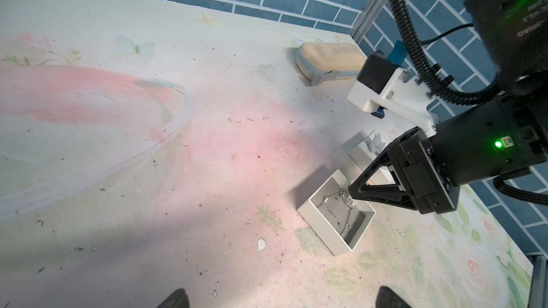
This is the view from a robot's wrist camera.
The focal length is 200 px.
- How far ahead along the tool axis is the box @ (324, 232) from the TCP in m? Number only.
= 0.120
- Horizontally speaking, is the box @ (324, 232) right of the tool tip? Return a boolean.
= true
